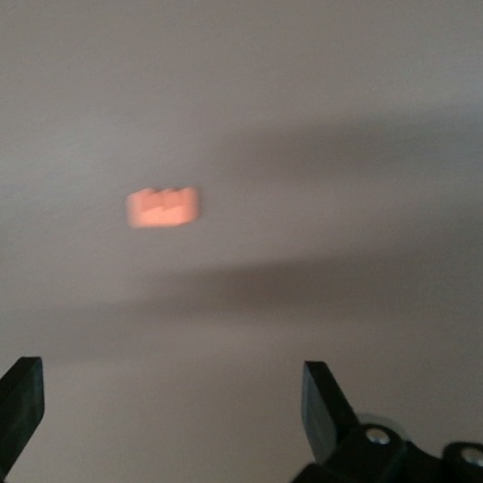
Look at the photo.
Operator check: the orange letter at <164, 207> left or right of TCP?
Answer: left
What is the forward (approach-axis) distance from the jaw tips to the orange letter at <164, 207>, in inches?
Answer: 3.8
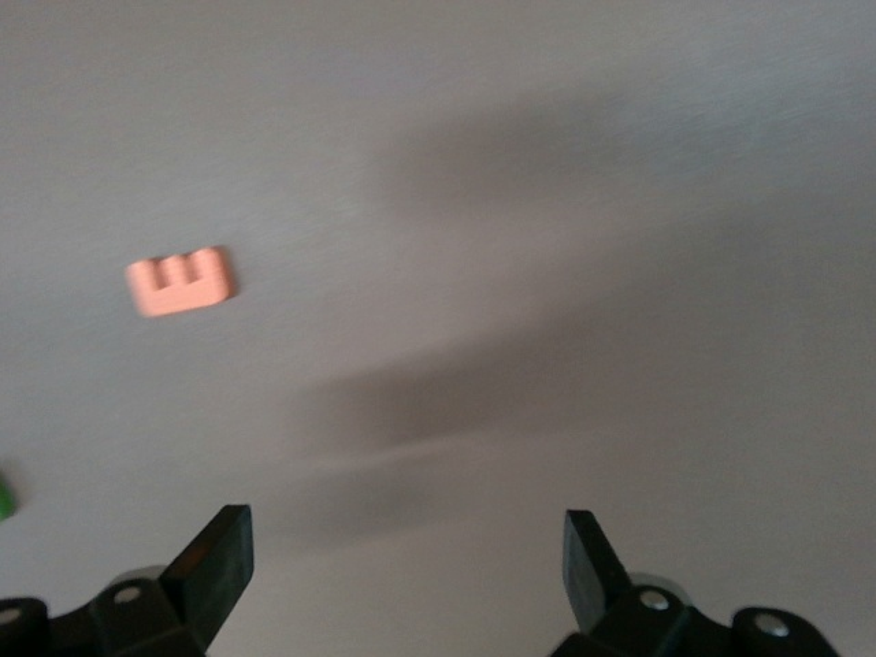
Operator check: the orange letter left or right of TCP?
Answer: left
What is the forward (approach-axis) distance from the jaw tips to the orange letter, in inches?
Answer: 1.3
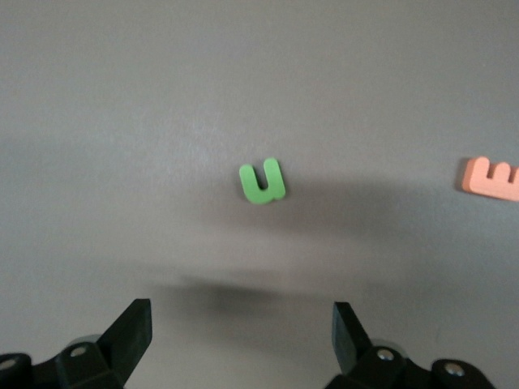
Operator check: the green letter at <276, 183> left or right of TCP?
Answer: right
What is the forward (approach-axis) distance from the jaw tips to the green letter at <276, 183>, in inches?
Answer: 0.9
